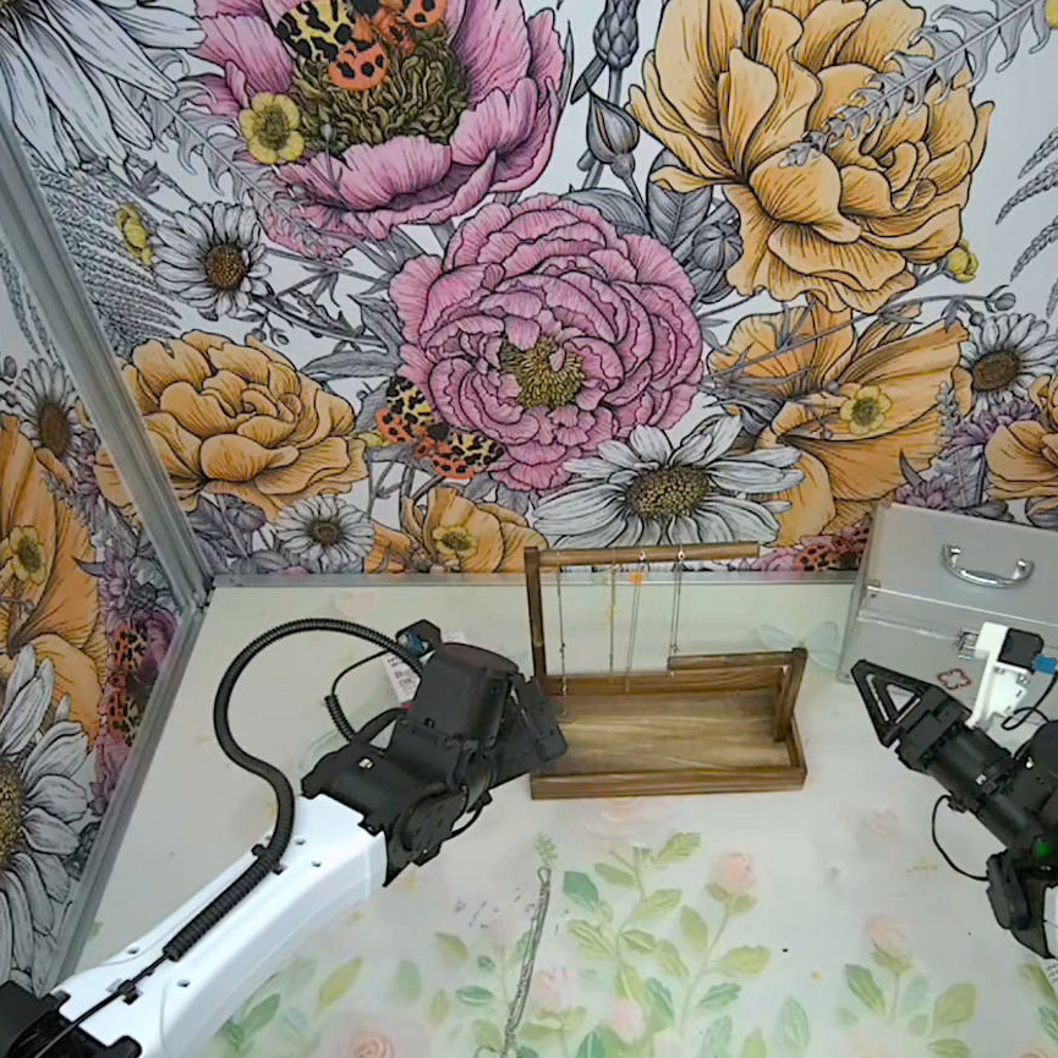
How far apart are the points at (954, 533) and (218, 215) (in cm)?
84.8
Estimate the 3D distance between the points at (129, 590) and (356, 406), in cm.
35.8
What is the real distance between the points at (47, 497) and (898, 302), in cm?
91.0
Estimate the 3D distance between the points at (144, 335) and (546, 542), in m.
0.517
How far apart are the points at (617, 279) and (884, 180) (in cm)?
27.3
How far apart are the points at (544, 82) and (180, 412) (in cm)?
55.9
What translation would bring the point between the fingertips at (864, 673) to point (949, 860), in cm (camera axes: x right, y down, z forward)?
5.4, 15.6, -6.5
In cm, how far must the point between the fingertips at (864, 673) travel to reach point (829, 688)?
29.1
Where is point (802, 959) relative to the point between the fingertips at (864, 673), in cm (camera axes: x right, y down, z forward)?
-4.1, 28.2, 6.9
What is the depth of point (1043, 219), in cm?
91.3
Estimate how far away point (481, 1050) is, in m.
0.853
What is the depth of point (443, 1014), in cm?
87.8
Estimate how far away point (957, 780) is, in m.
0.762
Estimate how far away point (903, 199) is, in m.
0.906
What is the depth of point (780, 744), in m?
1.065
